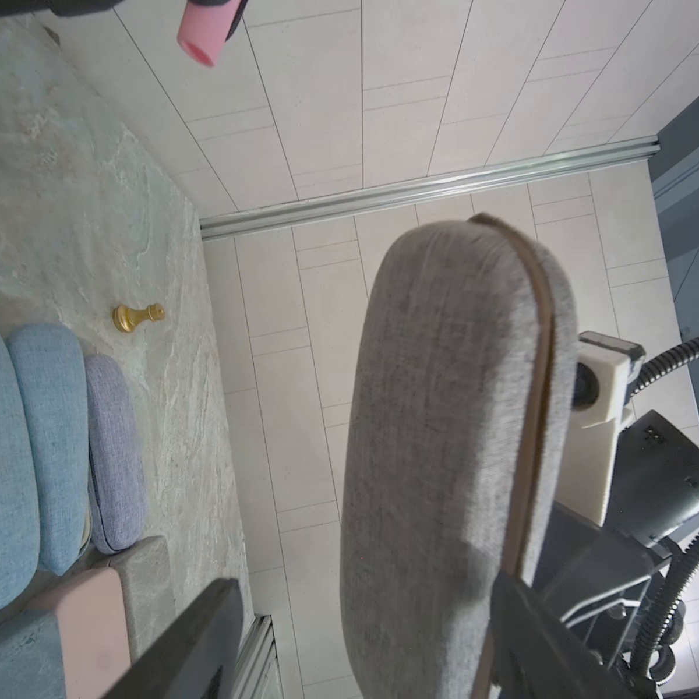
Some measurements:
Please say distance from gripper finger tip until the gold pawn at (137, 316). Report lengths in millimeters. A rough figure will do. Answer in a sentence. -> It measures 422 mm.
